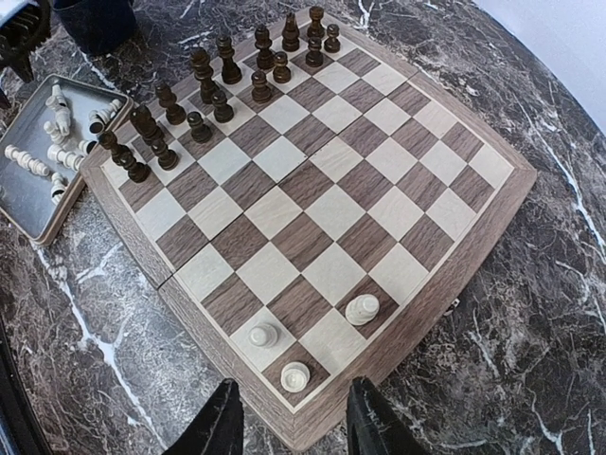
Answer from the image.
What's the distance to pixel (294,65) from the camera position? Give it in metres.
0.265 m
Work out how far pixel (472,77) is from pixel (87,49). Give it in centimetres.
45.8 cm
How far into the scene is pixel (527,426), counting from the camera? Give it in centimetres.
18.8 cm
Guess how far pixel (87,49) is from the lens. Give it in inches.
12.0 in
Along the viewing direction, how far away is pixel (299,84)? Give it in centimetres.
25.7 cm
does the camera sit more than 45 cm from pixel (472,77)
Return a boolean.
false
